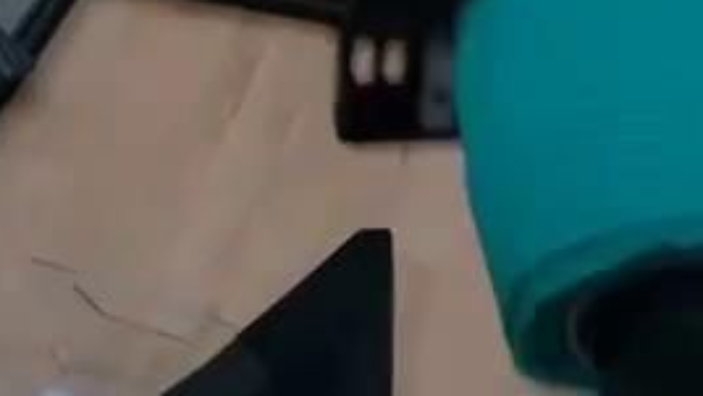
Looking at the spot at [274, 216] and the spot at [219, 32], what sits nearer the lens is the spot at [274, 216].
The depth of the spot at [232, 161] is 0.62 m.
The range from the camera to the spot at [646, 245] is 0.10 m.
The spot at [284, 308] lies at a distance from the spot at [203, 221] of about 0.52 m.
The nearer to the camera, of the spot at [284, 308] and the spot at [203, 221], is the spot at [284, 308].
